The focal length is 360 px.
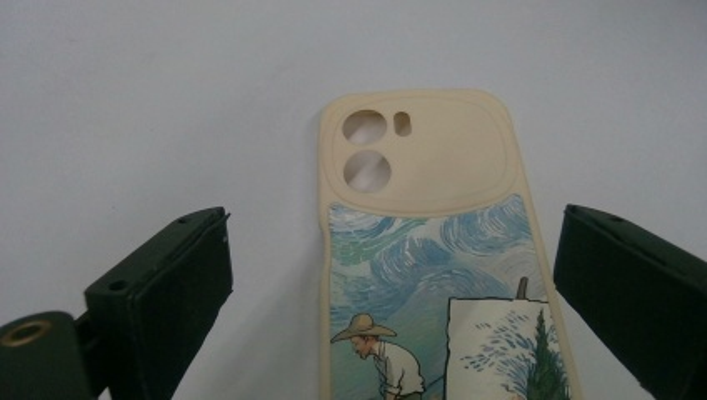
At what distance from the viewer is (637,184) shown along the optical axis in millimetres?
149

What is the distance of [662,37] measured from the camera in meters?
0.181

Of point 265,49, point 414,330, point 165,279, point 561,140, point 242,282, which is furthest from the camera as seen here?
point 265,49

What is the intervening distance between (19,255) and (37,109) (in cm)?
7.4

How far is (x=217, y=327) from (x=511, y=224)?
112 millimetres

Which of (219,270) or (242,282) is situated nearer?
(219,270)

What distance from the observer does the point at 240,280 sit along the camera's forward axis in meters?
0.137

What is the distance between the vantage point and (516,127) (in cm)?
16.2

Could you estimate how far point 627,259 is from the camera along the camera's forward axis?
0.225 ft

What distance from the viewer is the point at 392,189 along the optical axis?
0.137 meters

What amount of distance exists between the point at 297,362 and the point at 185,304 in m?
0.068

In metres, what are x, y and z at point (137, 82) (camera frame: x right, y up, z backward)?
(-0.106, 0.058, -0.177)

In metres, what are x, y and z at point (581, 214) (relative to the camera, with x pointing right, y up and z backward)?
(0.051, -0.003, -0.080)

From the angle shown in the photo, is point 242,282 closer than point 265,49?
Yes

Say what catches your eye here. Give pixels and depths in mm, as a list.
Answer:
- case [426, 225]: 130 mm

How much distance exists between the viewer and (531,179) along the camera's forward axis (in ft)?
0.497

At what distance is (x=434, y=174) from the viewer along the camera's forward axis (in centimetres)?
13.9
